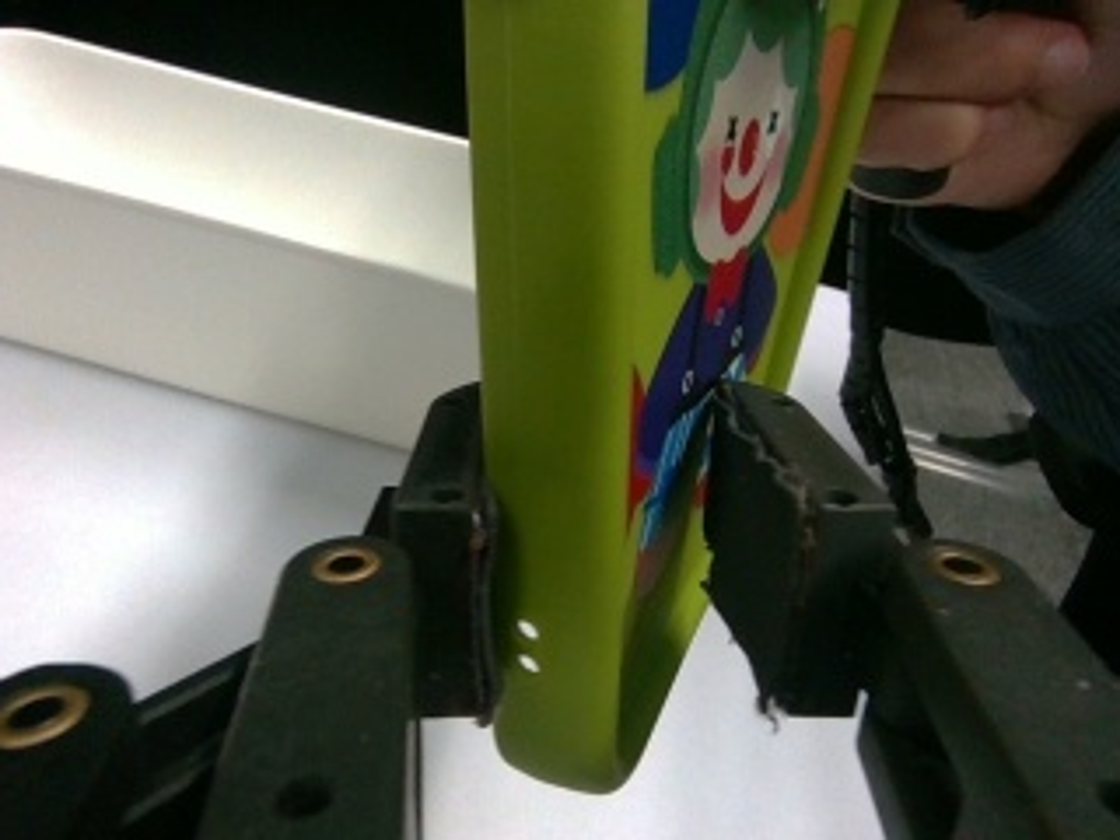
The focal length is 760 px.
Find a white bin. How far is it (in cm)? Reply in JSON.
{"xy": [190, 229], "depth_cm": 25.0}
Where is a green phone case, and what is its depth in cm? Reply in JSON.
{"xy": [656, 211], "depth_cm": 7.3}
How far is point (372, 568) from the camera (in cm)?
7.3
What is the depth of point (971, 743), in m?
0.06
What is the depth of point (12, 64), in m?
0.32
